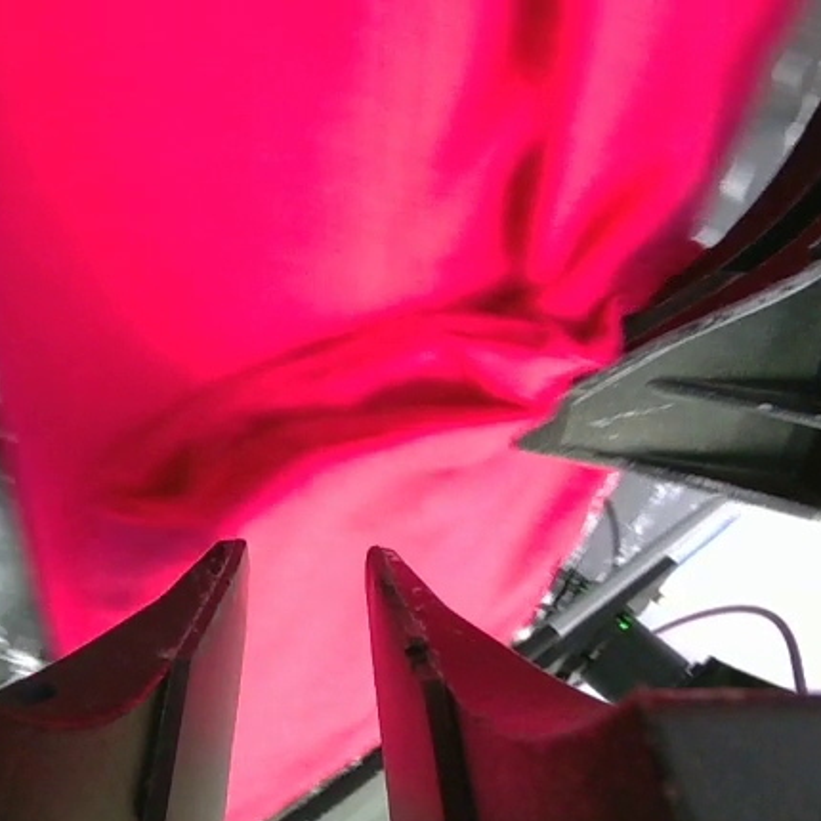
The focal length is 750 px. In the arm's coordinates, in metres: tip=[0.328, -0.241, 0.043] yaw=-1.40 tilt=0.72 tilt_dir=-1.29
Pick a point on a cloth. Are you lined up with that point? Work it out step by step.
Cloth: at (302, 252)
Going straight down, the gripper lands at: (254, 511)
Gap right in the picture ≈ 0.017 m
Gap up in the picture ≈ 0.052 m
Picture right, in the arm's axes = (cos(yaw), sin(yaw)) = (cos(-1.40), sin(-1.40)) = (0.170, -0.985)
Picture up, in the arm's axes = (-sin(yaw), cos(yaw)) = (0.985, 0.170)
Move = gap right × picture right + gap up × picture up = 0.017 × (0.170, -0.985) + 0.052 × (0.985, 0.170) = (0.054, -0.008) m
New position = tip + move = (0.328, -0.241) + (0.054, -0.008) = (0.382, -0.249) m
Length of the move = √(0.054² + (-0.008)²) = 0.055 m
Lined up (within 0.02 m)? 0.055 ≥ 0.02, so no
